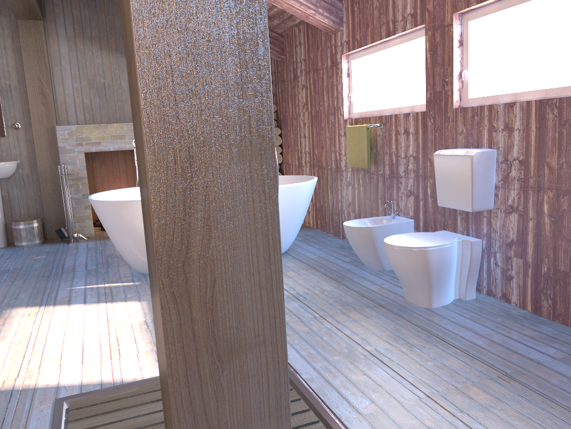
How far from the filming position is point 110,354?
2.56m

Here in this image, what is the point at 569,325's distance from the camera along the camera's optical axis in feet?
8.37

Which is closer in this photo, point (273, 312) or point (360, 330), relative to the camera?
point (273, 312)

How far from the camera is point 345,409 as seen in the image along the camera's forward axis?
192 centimetres

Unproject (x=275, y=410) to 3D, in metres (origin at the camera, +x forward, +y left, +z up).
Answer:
(1.08, 0.02, -0.43)

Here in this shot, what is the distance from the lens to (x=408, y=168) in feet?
12.3

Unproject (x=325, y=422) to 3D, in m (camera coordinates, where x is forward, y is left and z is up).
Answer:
(1.84, -0.15, -0.77)

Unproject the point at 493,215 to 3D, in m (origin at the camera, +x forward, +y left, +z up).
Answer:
(2.97, -1.25, -0.01)

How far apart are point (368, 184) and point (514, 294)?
1.74 metres

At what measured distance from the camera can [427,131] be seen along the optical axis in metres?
3.47

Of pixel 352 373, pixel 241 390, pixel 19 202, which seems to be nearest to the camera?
pixel 241 390

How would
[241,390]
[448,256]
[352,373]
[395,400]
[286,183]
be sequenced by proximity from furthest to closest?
[286,183] → [448,256] → [352,373] → [395,400] → [241,390]

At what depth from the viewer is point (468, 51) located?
3.11m

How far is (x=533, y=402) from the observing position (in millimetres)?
1892

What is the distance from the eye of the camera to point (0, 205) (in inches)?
215

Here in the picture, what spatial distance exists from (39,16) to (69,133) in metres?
1.26

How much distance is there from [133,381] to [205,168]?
1.61m

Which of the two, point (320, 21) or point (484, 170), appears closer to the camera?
point (484, 170)

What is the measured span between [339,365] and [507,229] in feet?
4.42

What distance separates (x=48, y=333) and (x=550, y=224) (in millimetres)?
2853

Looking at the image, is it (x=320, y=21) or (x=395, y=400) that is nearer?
(x=395, y=400)

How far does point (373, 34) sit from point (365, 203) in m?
1.41

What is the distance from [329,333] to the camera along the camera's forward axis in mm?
2644
